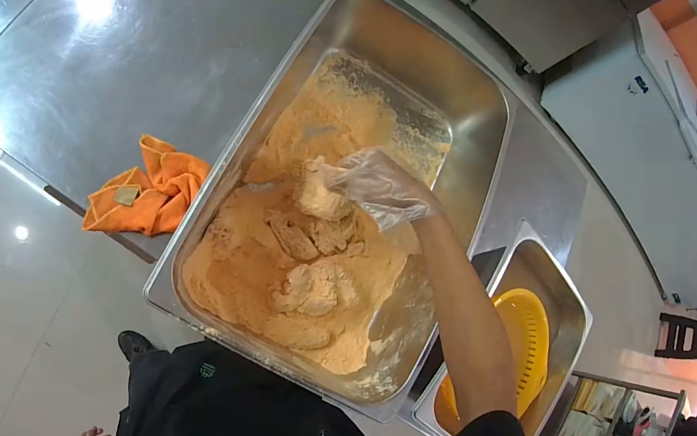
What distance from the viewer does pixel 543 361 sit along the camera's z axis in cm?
56.5

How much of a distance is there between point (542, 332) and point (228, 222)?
0.518 meters

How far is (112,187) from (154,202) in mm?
70

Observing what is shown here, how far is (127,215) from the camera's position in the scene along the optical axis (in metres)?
0.456

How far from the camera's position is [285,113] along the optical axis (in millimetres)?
568

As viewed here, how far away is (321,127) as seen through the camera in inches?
23.37

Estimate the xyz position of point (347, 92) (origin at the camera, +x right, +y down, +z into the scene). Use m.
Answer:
(0.008, -0.209, 0.623)

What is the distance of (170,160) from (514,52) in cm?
202.2

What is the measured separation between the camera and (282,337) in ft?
1.650

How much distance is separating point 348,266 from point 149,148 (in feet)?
1.103

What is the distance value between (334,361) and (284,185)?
0.268 m

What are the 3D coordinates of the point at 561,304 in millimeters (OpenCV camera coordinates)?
(388, 128, 592)

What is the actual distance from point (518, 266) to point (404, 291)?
0.200 m

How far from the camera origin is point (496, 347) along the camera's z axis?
1.160 ft

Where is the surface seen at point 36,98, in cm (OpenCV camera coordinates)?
(-48.0, -22.3, 45.1)

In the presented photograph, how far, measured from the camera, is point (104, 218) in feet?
1.490

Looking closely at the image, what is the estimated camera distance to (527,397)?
55.2 centimetres

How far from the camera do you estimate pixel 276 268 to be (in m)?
0.527
